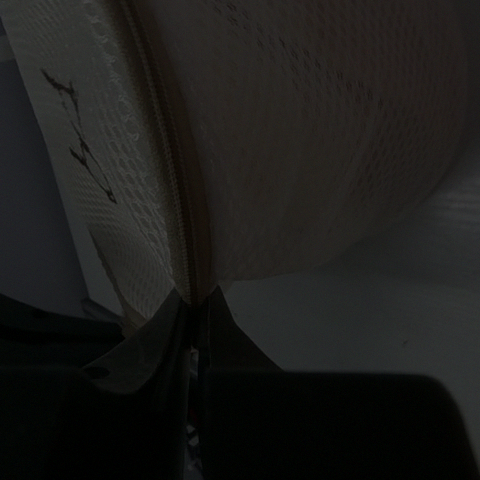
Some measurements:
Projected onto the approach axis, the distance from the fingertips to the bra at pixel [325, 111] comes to 0.025 m.
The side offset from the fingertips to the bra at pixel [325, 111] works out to 0.037 m to the right.
